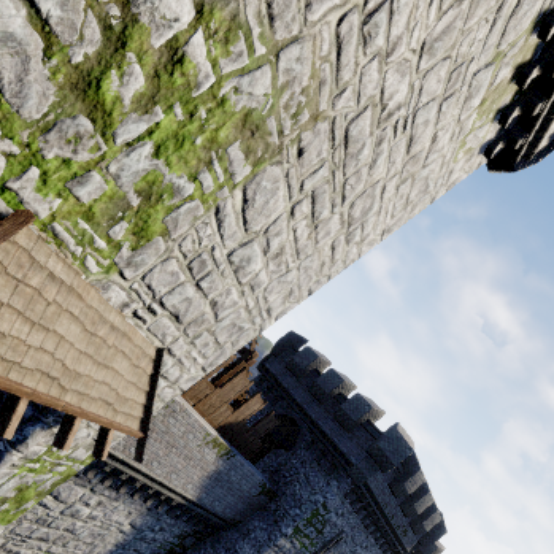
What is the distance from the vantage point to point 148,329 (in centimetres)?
792

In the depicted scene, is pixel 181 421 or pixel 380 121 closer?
pixel 380 121

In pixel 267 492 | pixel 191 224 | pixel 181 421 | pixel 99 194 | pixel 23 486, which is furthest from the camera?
pixel 267 492

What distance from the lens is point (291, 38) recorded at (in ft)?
18.5

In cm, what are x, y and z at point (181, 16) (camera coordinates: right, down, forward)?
(-80, -210, 463)

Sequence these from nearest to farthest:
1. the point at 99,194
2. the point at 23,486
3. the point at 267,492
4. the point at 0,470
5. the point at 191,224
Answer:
the point at 99,194, the point at 191,224, the point at 0,470, the point at 23,486, the point at 267,492

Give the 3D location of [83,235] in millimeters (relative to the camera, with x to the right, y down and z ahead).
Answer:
(-2102, -401, 5593)

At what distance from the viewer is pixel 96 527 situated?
1730 centimetres

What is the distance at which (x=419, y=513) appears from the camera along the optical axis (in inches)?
1044

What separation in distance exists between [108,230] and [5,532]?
45.2ft

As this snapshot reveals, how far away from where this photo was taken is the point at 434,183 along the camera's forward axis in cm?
1139

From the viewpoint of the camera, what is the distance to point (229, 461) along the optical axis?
19165mm

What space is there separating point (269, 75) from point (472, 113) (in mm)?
5623

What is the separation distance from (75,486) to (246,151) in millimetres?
13460

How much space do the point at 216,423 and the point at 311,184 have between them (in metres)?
12.6

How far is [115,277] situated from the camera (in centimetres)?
645

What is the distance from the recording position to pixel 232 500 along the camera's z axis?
21.6 m

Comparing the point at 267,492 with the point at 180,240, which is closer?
the point at 180,240

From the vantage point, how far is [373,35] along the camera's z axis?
6499mm

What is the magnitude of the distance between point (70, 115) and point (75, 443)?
6.80m

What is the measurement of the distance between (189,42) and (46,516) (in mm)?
15773

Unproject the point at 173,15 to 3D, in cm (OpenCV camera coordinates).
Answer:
(-86, -209, 457)

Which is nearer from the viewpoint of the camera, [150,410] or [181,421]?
[150,410]
